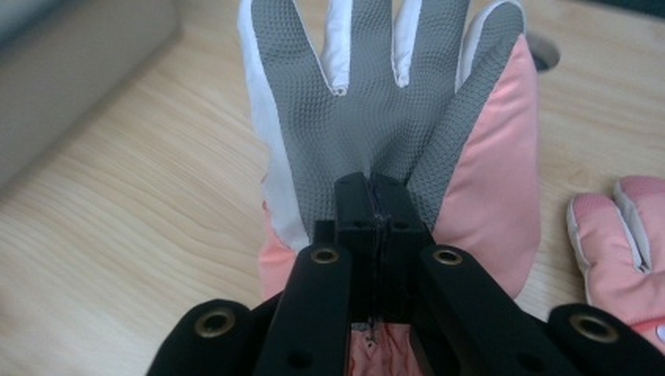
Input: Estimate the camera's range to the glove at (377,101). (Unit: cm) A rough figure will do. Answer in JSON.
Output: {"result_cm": 13}
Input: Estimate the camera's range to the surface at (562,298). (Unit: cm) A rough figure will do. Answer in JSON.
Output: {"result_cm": 20}
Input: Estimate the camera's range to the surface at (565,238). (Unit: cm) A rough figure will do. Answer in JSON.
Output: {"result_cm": 21}
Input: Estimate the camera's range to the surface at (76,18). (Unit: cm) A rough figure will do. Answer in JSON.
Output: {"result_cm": 23}
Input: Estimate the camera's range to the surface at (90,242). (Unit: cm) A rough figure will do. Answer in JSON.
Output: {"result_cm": 23}
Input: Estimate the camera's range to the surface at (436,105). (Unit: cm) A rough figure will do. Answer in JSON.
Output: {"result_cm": 13}
